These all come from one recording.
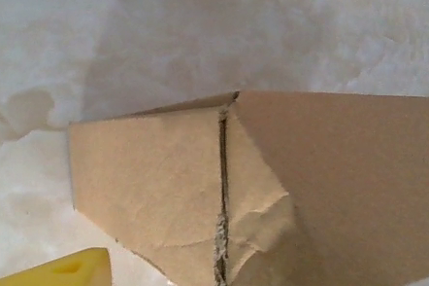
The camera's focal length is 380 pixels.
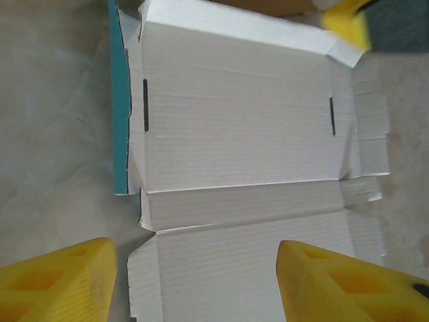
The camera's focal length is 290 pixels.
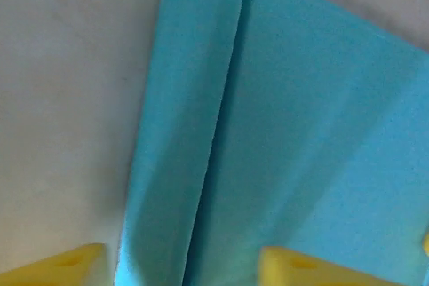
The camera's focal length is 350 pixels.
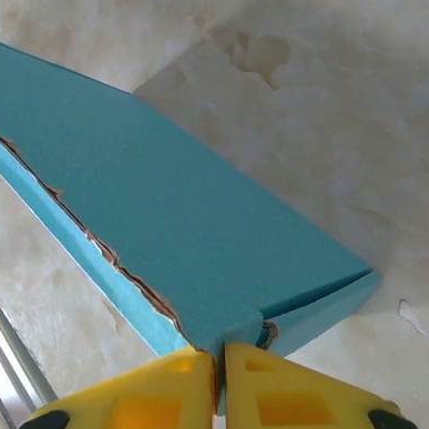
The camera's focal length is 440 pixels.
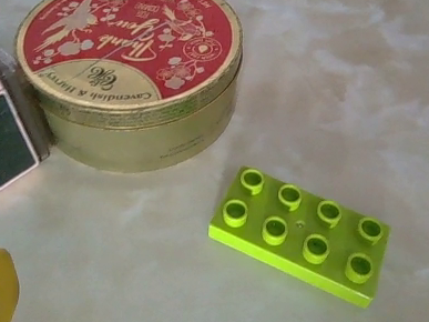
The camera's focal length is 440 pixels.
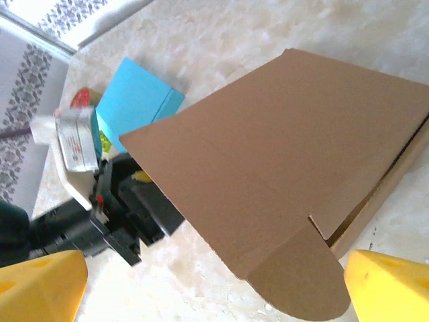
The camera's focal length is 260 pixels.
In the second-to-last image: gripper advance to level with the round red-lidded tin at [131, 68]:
10 cm.
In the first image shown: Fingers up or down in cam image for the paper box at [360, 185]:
Up.
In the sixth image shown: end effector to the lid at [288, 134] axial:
11 cm.
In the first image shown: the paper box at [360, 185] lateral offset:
4 cm to the right.
